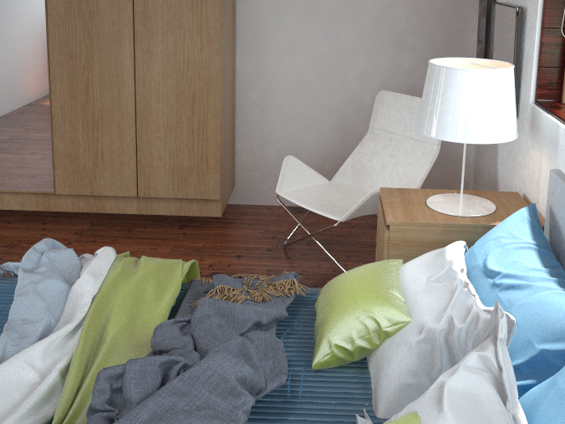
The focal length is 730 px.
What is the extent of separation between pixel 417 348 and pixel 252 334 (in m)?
0.49

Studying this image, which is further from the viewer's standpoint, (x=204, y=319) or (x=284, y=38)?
(x=284, y=38)

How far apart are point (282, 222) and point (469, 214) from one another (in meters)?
1.58

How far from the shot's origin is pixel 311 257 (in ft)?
12.4

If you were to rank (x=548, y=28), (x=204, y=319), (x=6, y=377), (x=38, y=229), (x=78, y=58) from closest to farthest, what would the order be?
(x=6, y=377) → (x=204, y=319) → (x=548, y=28) → (x=78, y=58) → (x=38, y=229)

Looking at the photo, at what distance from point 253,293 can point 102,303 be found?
487 millimetres

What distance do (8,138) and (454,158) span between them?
99.1 inches

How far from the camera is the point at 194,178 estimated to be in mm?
3880

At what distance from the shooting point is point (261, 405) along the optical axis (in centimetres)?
206

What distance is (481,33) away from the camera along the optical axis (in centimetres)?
389

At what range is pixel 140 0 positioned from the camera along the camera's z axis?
3591 mm

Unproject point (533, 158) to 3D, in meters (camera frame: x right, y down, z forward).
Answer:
(1.05, -0.22, 3.01)

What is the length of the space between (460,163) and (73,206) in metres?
2.23

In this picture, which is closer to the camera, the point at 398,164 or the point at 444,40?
the point at 398,164

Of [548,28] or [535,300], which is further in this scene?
[548,28]

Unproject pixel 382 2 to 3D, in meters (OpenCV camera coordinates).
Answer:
(0.58, -1.21, 4.08)

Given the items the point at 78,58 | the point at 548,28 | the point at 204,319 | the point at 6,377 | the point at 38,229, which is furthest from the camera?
the point at 38,229

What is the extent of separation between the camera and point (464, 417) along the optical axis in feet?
5.21

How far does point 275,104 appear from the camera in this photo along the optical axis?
4323 millimetres

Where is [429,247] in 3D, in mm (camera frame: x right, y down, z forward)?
(563, 132, 2814)

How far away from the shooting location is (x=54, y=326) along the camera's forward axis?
7.96ft

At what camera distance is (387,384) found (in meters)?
2.03

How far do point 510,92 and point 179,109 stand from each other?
1.76 metres
